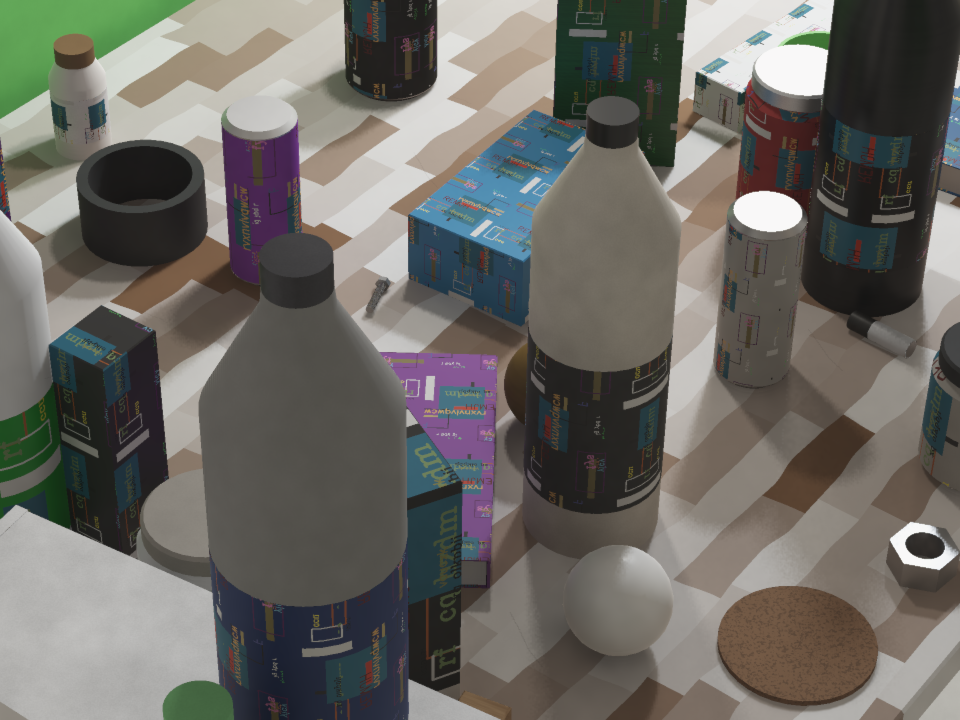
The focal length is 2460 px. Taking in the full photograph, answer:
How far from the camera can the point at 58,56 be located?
1.844 m

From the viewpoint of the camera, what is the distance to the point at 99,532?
1504mm

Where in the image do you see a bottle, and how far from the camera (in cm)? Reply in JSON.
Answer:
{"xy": [307, 504], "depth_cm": 101.9}

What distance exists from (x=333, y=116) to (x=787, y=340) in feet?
1.508

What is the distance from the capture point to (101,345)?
56.18 inches

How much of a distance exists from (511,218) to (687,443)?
0.217m

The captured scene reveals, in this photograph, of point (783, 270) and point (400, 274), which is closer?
point (783, 270)

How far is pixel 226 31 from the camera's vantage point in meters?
2.038

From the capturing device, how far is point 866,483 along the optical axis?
5.308ft

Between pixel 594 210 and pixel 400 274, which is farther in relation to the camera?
pixel 400 274

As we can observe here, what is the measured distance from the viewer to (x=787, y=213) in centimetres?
162.2

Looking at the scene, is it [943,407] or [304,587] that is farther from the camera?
[943,407]

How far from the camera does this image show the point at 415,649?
141.0cm

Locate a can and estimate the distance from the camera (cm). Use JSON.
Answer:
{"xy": [759, 289], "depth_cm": 163.2}

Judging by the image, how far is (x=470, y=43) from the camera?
2.029m

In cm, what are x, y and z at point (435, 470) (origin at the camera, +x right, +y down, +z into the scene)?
(-2.4, 6.1, 135.1)

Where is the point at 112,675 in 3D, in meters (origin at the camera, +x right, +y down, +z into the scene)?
(-0.185, 0.158, 1.235)

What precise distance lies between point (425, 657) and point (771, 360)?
0.383 meters

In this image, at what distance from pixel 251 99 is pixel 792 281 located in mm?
398
